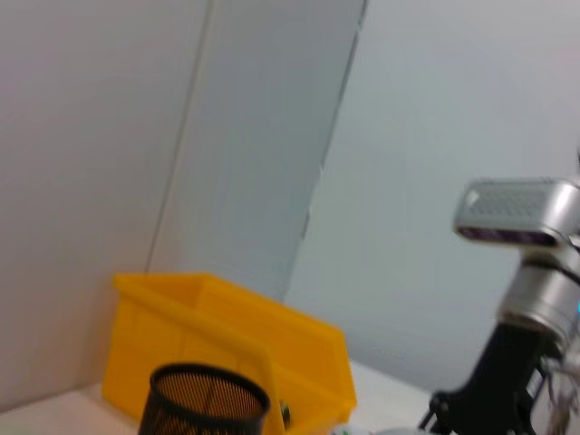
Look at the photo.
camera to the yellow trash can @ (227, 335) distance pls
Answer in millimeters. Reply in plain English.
453 mm from the camera.

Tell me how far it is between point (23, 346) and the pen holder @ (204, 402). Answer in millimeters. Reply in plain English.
My estimate is 174 mm.

